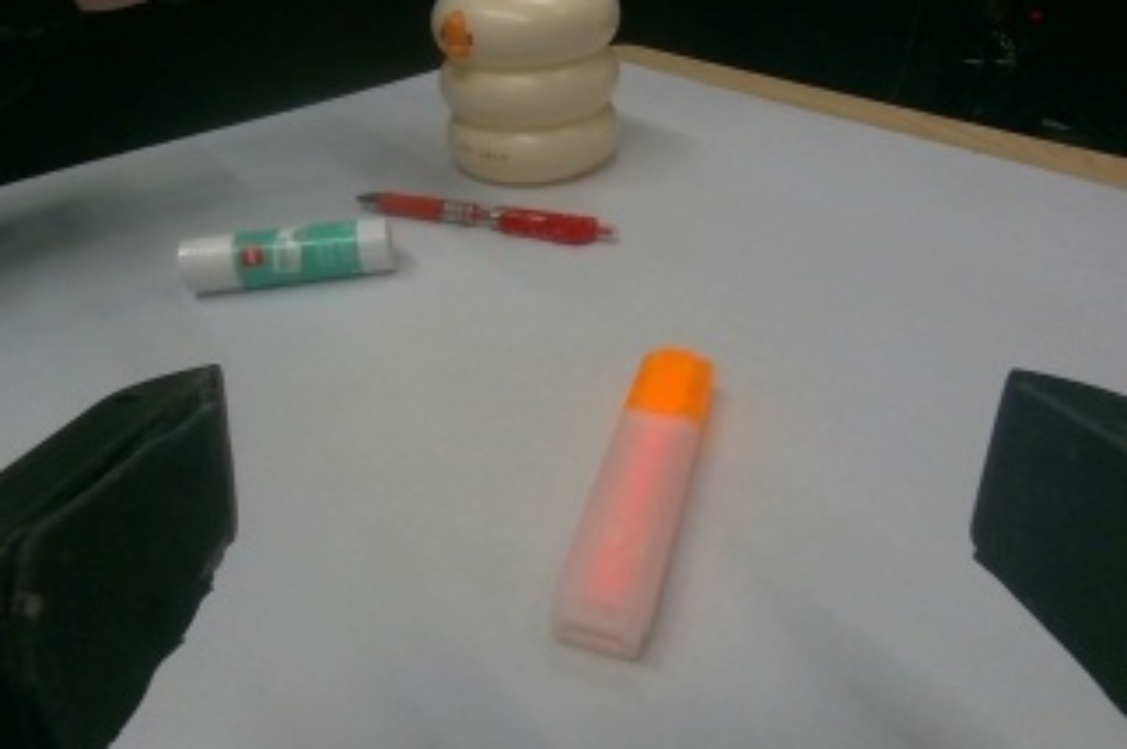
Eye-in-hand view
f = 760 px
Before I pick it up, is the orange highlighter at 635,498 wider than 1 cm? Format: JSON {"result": true}
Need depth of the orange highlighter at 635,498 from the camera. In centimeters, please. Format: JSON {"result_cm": 21.7}
